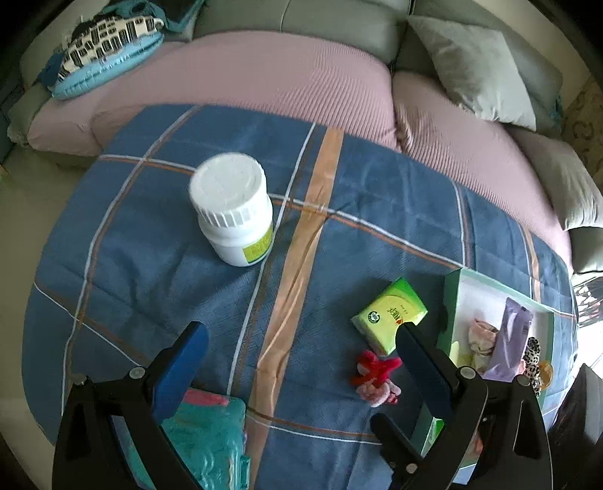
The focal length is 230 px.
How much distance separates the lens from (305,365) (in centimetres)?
18.9

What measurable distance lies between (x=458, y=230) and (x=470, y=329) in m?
0.134

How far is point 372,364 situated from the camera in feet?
0.584

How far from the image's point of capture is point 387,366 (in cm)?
17.6

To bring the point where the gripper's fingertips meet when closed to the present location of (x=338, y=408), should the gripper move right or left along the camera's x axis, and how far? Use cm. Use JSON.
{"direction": "right", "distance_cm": 3.5}

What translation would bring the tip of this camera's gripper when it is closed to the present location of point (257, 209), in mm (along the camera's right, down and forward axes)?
(-27, -67, 12)

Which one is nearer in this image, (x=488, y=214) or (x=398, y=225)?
(x=398, y=225)

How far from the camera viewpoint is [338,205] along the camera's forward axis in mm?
242

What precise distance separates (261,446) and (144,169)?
1.091 feet

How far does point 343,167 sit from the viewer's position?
0.863ft

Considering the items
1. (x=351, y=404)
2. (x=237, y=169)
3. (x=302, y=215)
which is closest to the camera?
(x=237, y=169)

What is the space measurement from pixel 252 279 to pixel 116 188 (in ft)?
0.712

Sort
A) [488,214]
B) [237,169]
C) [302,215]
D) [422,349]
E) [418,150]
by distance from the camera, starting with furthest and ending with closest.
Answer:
1. [418,150]
2. [488,214]
3. [302,215]
4. [237,169]
5. [422,349]

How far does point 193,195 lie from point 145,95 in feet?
1.528

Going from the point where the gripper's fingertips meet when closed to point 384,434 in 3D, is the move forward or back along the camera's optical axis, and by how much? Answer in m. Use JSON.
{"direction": "back", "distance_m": 0.025}

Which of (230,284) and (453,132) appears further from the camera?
(453,132)

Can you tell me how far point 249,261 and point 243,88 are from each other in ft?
1.118

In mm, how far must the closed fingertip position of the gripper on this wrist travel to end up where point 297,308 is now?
75

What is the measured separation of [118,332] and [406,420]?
1.001 ft

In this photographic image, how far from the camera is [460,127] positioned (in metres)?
0.371

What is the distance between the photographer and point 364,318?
0.613ft

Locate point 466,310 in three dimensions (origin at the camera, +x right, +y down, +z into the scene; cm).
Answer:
(19.7, 6.0, 21.9)

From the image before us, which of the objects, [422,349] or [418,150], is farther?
[418,150]

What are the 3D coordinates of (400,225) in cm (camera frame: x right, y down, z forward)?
(11.4, -3.9, 24.6)

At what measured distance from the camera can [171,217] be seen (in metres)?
0.215

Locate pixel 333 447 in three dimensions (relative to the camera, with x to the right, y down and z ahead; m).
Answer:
(0.031, 0.176, 0.161)

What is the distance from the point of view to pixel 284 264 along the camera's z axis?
0.712 ft
